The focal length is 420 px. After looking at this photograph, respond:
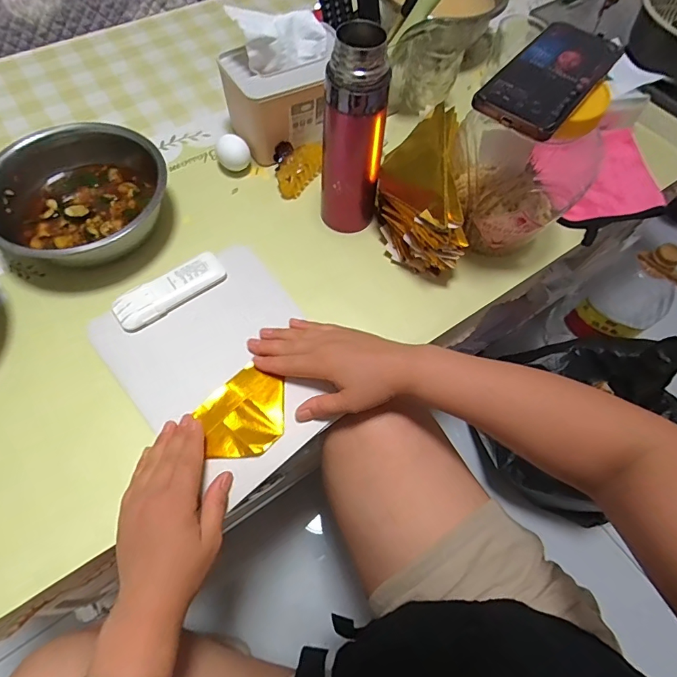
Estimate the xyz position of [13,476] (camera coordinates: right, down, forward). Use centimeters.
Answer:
(-31.7, 13.5, 41.4)

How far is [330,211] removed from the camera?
528mm

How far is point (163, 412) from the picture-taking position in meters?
0.419

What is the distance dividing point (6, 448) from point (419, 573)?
426mm

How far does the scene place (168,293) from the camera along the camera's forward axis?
0.475 meters

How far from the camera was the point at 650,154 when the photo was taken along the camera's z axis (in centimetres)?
68.6

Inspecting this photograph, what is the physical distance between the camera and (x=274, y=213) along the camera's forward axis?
1.865 feet

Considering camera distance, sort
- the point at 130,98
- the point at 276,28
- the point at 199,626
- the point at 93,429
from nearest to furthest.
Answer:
the point at 93,429 < the point at 276,28 < the point at 130,98 < the point at 199,626

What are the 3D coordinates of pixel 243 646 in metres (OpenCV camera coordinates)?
(-0.161, 0.522, 0.720)

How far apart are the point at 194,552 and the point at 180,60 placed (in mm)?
727

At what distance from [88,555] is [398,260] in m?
0.449

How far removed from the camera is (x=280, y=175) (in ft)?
1.833

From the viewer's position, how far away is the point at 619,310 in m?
0.894

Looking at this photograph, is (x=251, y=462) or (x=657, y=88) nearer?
(x=251, y=462)

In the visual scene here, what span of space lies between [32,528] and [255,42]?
0.572 meters

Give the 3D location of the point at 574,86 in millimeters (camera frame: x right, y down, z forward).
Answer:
(205, -219, 369)

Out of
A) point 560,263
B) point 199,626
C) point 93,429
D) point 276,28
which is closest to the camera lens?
point 93,429

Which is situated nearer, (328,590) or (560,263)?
(328,590)

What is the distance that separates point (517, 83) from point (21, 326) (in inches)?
22.32

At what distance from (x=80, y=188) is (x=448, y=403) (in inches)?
20.39

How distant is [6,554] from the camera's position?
1.234 ft

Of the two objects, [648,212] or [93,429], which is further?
[648,212]

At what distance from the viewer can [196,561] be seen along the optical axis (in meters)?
0.341
